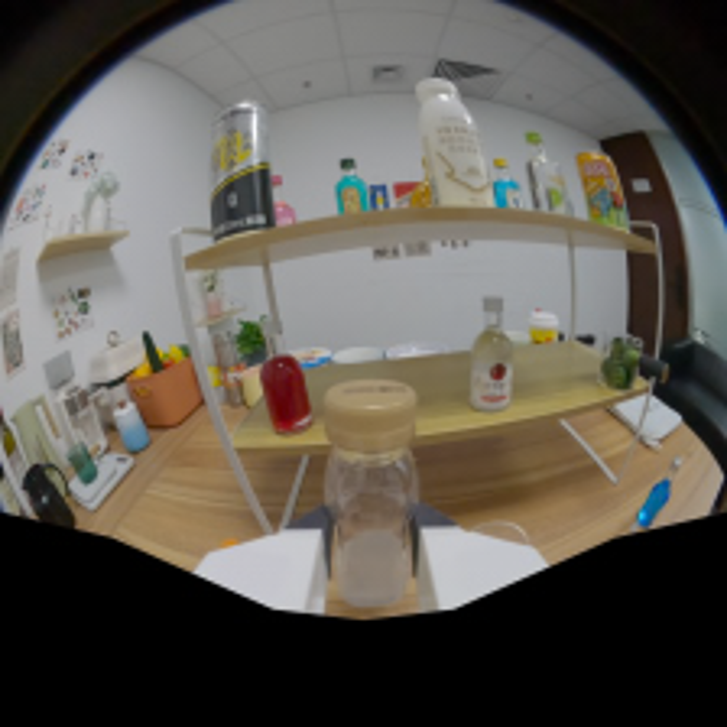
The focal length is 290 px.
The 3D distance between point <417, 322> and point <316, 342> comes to 77 cm.
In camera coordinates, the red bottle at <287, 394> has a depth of 23 cm.
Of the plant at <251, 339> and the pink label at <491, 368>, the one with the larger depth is the plant.
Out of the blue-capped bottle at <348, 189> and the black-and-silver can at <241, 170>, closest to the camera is the black-and-silver can.
